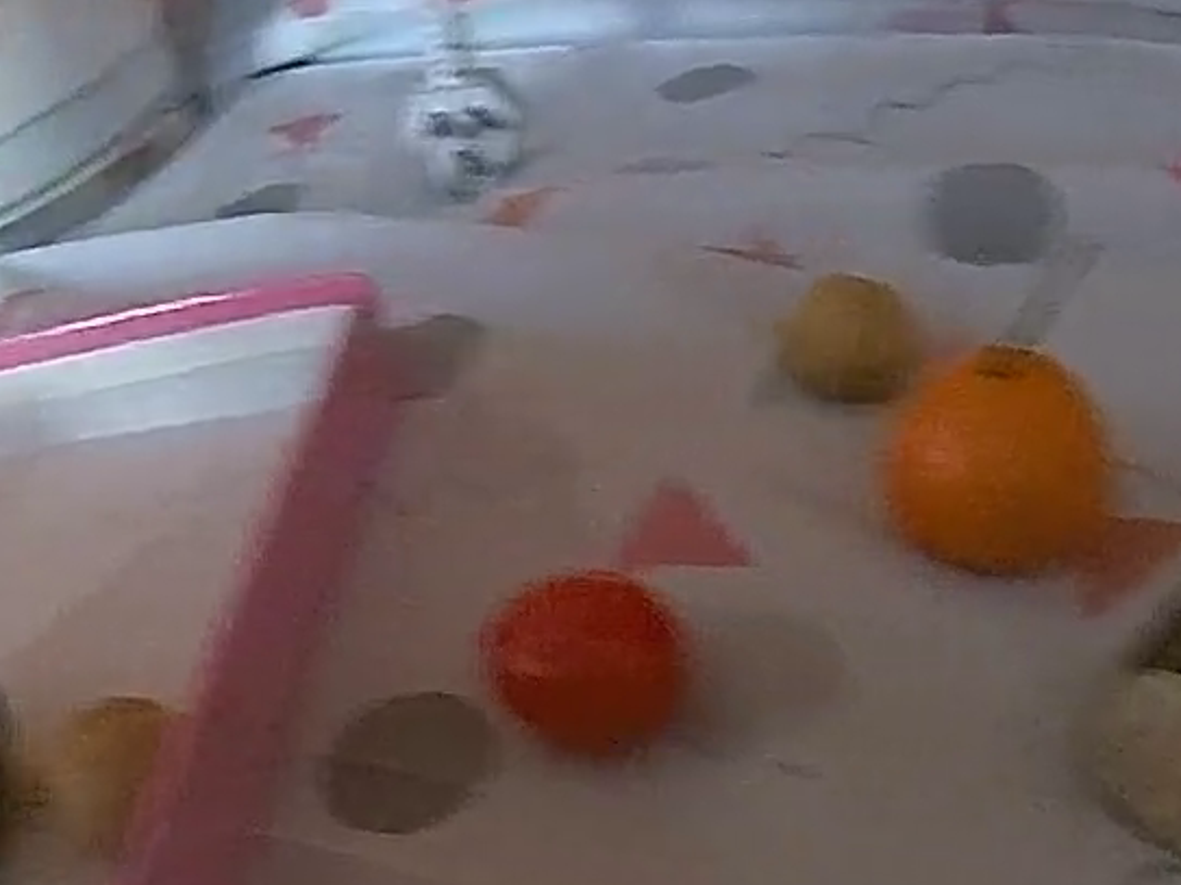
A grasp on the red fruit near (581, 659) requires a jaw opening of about 0.032 m.
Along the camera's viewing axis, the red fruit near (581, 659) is 0.203 m out.
